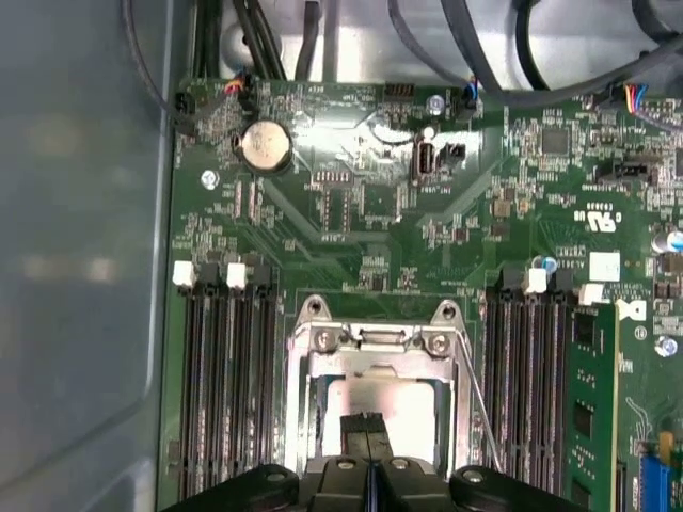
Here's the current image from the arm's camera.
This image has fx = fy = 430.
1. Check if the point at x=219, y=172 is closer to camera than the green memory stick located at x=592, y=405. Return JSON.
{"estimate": false}
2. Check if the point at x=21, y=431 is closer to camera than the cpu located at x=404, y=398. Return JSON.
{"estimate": true}
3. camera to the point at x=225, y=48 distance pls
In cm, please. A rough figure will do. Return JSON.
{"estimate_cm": 20}
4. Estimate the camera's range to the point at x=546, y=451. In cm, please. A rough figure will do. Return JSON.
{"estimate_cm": 17}
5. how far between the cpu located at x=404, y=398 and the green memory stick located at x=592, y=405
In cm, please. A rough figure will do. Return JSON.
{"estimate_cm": 7}
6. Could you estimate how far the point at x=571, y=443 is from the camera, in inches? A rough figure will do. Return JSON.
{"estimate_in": 6}
